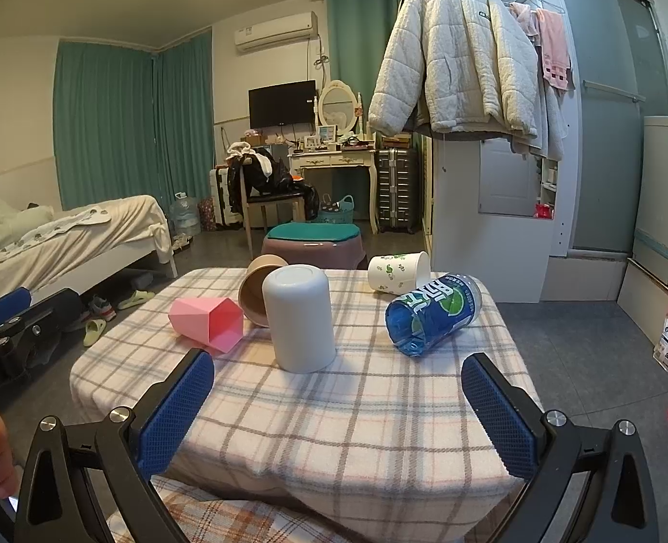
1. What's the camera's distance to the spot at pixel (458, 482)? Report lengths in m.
Close to 0.170 m.
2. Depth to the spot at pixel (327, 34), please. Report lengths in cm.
The camera is 225.6 cm from the spot at pixel (327, 34).
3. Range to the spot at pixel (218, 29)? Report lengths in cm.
Around 241.2 cm.
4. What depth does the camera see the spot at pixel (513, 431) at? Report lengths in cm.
It's about 6.4 cm away.
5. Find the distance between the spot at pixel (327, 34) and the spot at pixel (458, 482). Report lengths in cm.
Just about 325.0 cm.
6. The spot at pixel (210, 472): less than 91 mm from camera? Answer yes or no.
No
